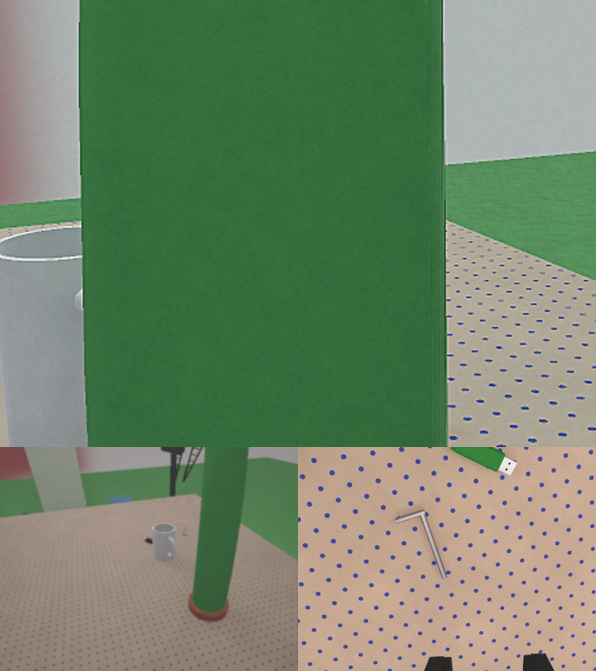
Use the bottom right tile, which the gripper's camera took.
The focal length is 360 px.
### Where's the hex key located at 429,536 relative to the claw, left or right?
Left

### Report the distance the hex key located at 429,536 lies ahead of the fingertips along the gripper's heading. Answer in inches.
Around 6.9 inches

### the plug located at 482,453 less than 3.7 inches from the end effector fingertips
No

